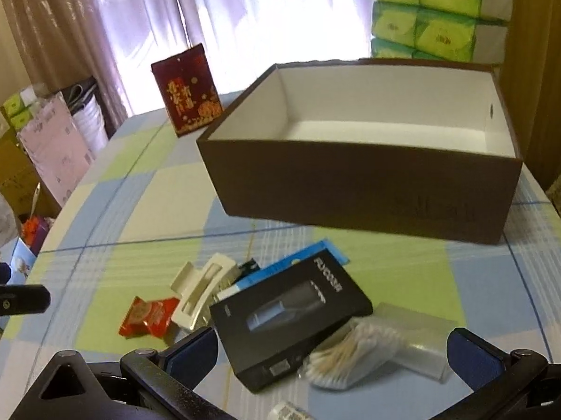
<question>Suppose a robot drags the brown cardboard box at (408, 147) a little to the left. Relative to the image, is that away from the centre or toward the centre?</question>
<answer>toward the centre</answer>
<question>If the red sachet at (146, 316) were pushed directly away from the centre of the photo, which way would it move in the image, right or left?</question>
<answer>left</answer>
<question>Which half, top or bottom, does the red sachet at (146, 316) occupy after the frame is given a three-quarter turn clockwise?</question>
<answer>bottom</answer>
